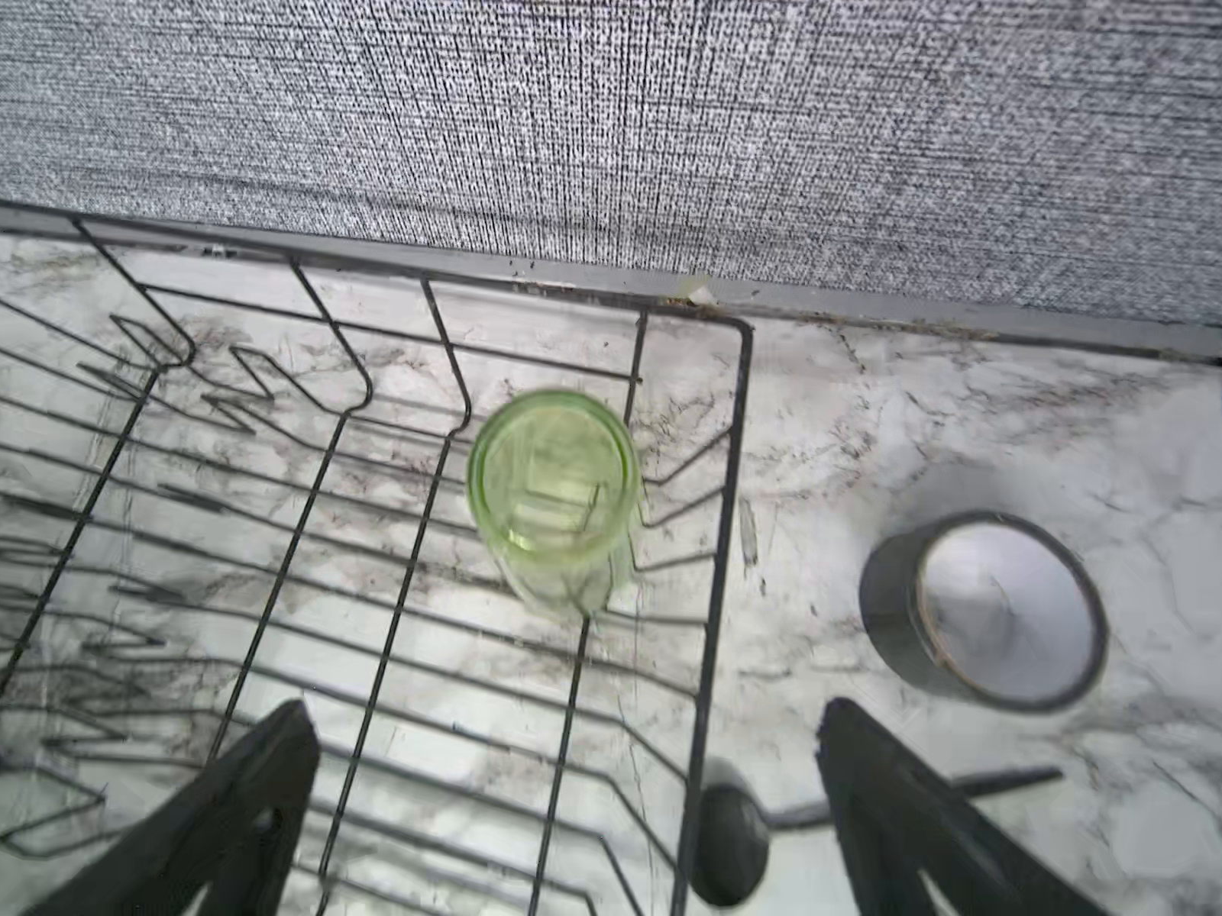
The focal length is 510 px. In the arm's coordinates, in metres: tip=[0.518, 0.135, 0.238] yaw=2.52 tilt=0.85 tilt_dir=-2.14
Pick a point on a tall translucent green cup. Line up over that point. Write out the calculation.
Tall translucent green cup: at (553, 483)
Going straight down, the gripper lands at: (588, 689)
Offset right in the picture: about -0.009 m
Offset up in the picture: about 0.065 m
Picture right, in the arm's axes = (cos(yaw), sin(yaw)) = (cos(2.52), sin(2.52)) = (-0.813, 0.582)
Picture up, in the arm's axes = (-sin(yaw), cos(yaw)) = (-0.582, -0.813)
Move = offset right * picture right + offset up * picture up = -0.009 * (-0.813, 0.582) + 0.065 * (-0.582, -0.813) = (-0.031, -0.058) m
Goal = tip + move = (0.518, 0.135) + (-0.031, -0.058) = (0.487, 0.077) m
Length of the move = sqrt((-0.031)^2 + (-0.058)^2) = 0.066 m
Lined up before moving (within 0.02 m)? 0.066 >= 0.02, so no
